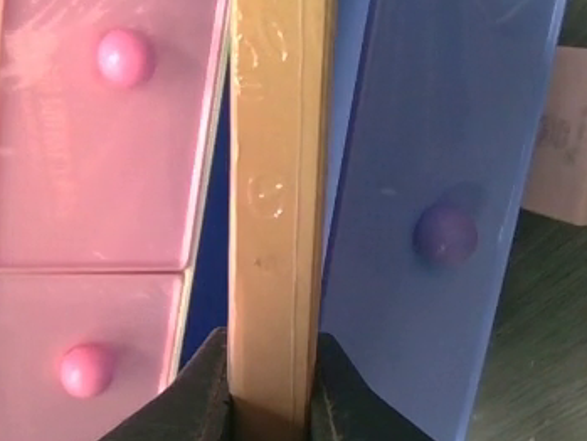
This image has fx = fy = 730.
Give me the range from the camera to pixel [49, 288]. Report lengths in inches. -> Around 9.8 inches.
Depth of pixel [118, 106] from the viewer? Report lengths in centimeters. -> Around 24.7 centimeters.
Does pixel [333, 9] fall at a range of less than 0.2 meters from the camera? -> Yes.
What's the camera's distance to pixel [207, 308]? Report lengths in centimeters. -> Around 30.3 centimeters.
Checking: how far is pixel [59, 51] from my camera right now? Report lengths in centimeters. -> Around 23.2 centimeters.
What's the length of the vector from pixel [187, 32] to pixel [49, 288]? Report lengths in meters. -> Around 0.100 meters.
